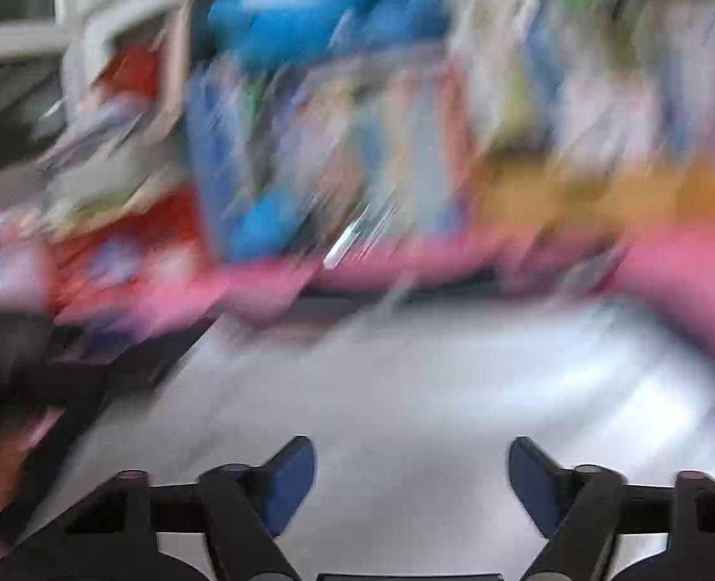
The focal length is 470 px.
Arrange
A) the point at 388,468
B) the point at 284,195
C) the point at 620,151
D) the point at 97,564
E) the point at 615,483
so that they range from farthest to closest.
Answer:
the point at 284,195 → the point at 620,151 → the point at 388,468 → the point at 615,483 → the point at 97,564

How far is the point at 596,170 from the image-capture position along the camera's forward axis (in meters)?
0.472

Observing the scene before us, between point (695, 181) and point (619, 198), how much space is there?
10.9 cm

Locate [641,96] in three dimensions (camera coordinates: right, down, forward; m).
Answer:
(0.319, -0.235, 0.449)

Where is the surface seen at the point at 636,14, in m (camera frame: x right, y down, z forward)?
(0.334, -0.363, 0.453)

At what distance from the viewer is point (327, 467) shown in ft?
0.679

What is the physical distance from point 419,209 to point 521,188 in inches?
4.66

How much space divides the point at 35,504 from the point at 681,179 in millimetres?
652

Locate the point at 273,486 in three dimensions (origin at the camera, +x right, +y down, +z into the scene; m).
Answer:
(-0.018, 0.040, 0.093)

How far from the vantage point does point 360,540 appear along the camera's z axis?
0.545 feet

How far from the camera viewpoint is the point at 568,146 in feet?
1.536

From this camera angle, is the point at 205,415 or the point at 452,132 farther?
the point at 452,132

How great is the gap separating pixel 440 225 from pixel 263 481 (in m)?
0.474

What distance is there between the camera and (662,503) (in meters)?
0.068

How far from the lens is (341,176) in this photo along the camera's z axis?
0.565 metres

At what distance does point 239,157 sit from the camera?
561 mm

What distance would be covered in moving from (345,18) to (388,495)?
52.1cm

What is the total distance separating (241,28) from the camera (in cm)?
50.6

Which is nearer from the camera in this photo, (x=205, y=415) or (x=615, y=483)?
(x=615, y=483)

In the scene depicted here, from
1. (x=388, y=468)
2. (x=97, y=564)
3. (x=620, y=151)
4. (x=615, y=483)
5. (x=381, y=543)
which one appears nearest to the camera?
(x=97, y=564)

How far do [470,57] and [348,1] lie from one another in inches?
6.34

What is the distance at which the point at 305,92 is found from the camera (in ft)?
1.765

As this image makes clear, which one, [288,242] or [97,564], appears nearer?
[97,564]
